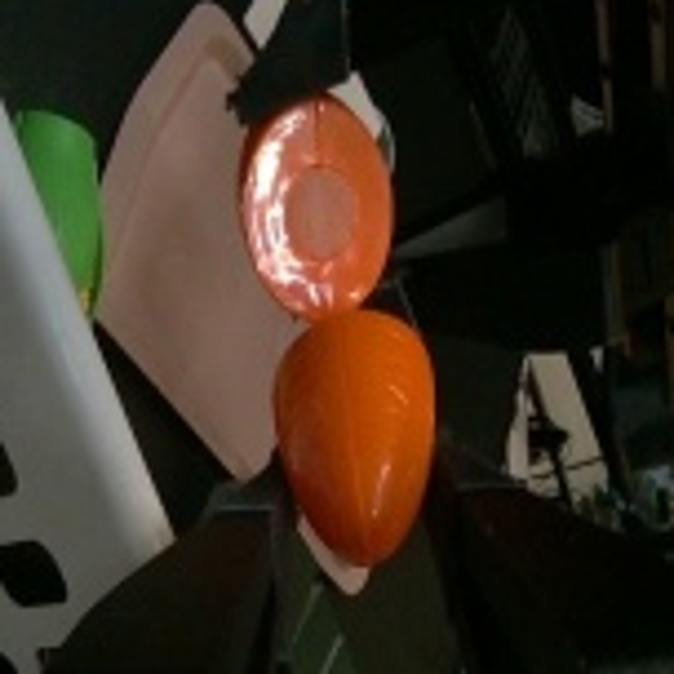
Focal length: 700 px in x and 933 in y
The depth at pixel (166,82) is 32.0cm.
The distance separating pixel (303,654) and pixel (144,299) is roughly 13.8cm.
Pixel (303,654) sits 30.9cm from the camera.
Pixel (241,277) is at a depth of 35.6cm.
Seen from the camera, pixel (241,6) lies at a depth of 38.1cm.
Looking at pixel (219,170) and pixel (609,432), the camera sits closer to pixel (219,170).
